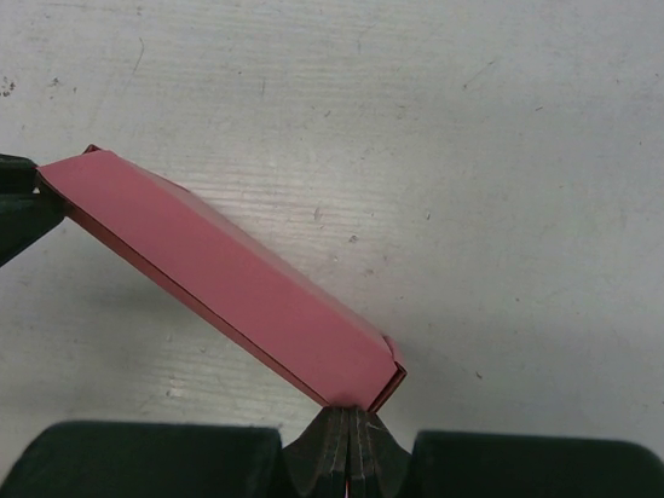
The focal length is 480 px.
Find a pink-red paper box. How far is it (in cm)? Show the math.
Position in the image: (300, 333)
Edge pixels: (66, 159), (388, 396)
Size in the image = √((388 - 66)² + (396 - 159)²) = 400 px
Real size ≈ 13.4 cm
Distance from the camera = focal length × real size / size in the image = 480 × 13.4 / 400 = 16.1 cm
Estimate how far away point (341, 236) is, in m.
0.231
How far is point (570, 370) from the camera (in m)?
0.220
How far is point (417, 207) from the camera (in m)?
0.231
